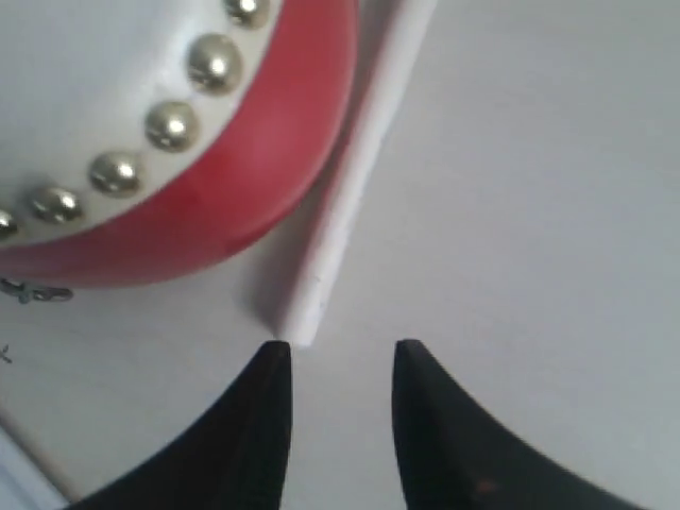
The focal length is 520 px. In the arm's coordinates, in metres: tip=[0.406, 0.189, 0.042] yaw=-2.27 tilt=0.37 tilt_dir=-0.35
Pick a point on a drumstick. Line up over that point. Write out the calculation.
Drumstick: at (336, 233)
Where the gripper would land: (362, 329)
Offset right in the picture ≈ -0.011 m
Offset up in the picture ≈ 0.033 m
Picture right, in the arm's axes = (cos(yaw), sin(yaw)) = (cos(-2.27), sin(-2.27)) = (-0.644, -0.765)
Picture up, in the arm's axes = (-sin(yaw), cos(yaw)) = (0.765, -0.644)
Move = offset right · picture right + offset up · picture up = -0.011 · (-0.644, -0.765) + 0.033 · (0.765, -0.644) = (0.032, -0.013) m
Target = tip + move = (0.406, 0.189) + (0.032, -0.013) = (0.438, 0.176) m
Length of the move = √(0.032² + (-0.013)²) = 0.035 m
Lined up before moving (within 0.02 m)? 0.035 ≥ 0.02, so no
